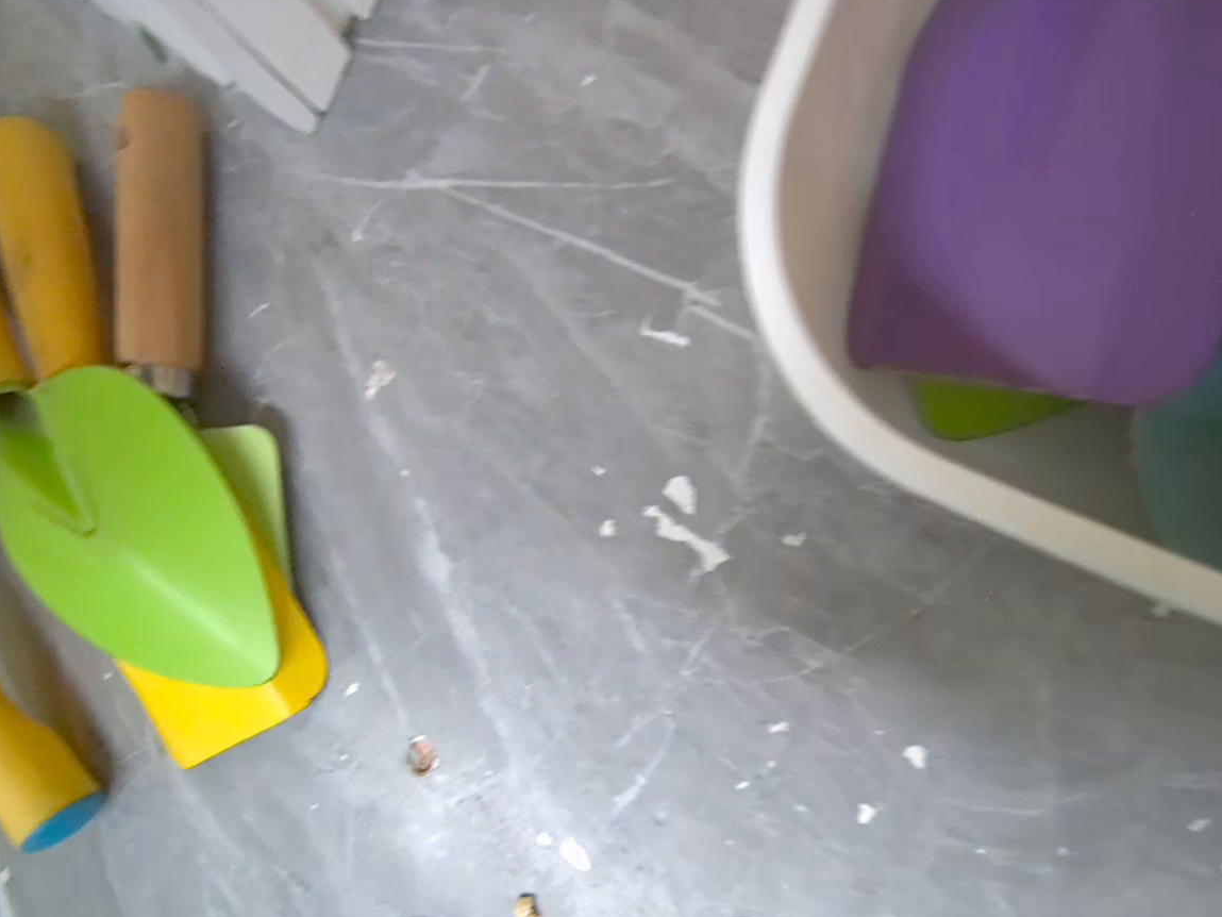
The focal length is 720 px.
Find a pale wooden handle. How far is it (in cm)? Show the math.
Pixel: (163, 239)
Edge pixels: (160, 90), (160, 366)
Apparent size = 366 − 90 = 276 px
True size ≈ 7.8 cm
Distance = focal length × true size / apparent size = 720 × 7.8 / 276 = 20.3 cm
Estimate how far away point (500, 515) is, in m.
0.203
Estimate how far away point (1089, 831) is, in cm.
16.2
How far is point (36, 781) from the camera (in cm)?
22.5
